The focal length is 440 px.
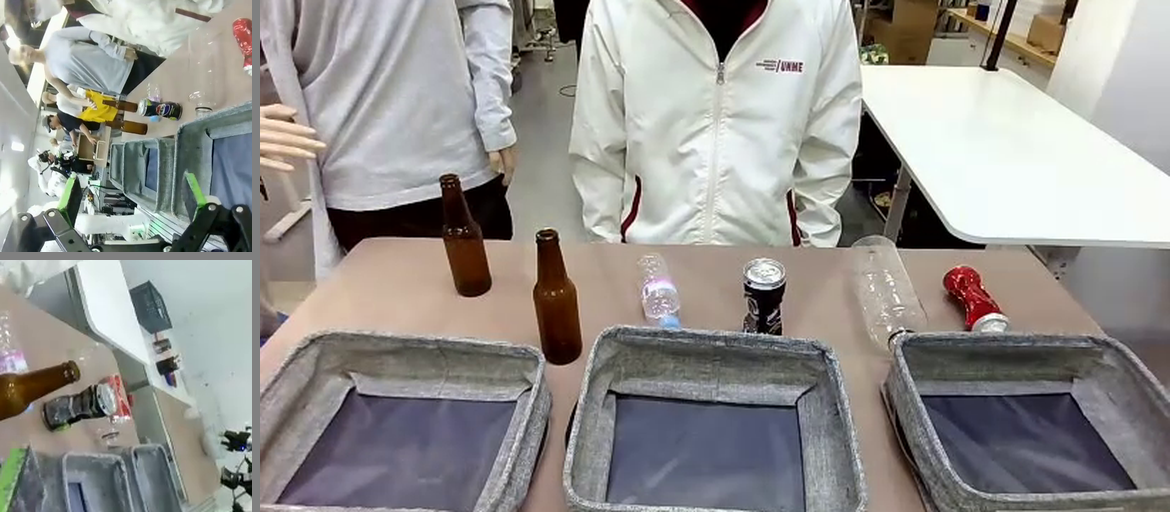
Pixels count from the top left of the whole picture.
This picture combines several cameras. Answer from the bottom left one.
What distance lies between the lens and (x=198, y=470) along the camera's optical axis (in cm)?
237.8

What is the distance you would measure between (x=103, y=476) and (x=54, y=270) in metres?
0.429

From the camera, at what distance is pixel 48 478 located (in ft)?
1.862

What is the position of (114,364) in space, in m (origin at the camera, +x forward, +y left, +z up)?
(1.314, 0.035, 0.063)

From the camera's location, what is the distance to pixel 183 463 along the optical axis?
7.015ft

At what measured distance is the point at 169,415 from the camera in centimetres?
216.0

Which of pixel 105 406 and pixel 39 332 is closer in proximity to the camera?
pixel 105 406

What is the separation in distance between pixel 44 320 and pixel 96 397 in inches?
11.11

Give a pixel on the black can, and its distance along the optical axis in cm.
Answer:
[70,408], 78.3 cm

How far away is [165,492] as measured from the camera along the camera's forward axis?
45.72 inches

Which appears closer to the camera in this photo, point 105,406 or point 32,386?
point 32,386

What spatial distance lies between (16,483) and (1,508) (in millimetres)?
12

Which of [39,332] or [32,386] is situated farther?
[39,332]

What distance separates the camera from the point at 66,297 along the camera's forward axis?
1.356 metres

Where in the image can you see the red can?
[121, 406]

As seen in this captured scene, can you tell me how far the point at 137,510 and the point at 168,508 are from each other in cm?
27.4

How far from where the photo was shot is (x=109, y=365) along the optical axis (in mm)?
1269

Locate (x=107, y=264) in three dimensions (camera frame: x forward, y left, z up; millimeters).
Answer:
(1692, 77, 476)

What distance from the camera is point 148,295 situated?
2.173m
